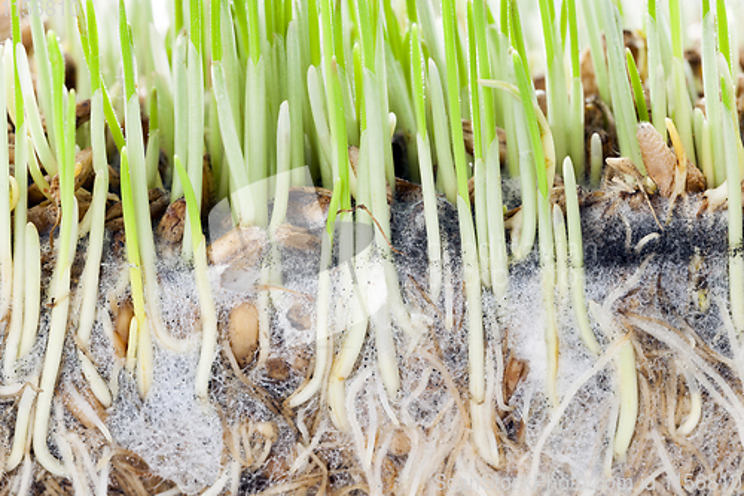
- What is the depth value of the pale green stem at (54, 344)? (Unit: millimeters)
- Depth: 70 mm.
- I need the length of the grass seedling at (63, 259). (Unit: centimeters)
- Probably 4.8 cm.
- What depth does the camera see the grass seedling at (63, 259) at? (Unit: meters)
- Approximately 0.070 m.
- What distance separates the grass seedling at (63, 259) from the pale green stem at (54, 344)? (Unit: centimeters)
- About 0.9 cm, straight-line.
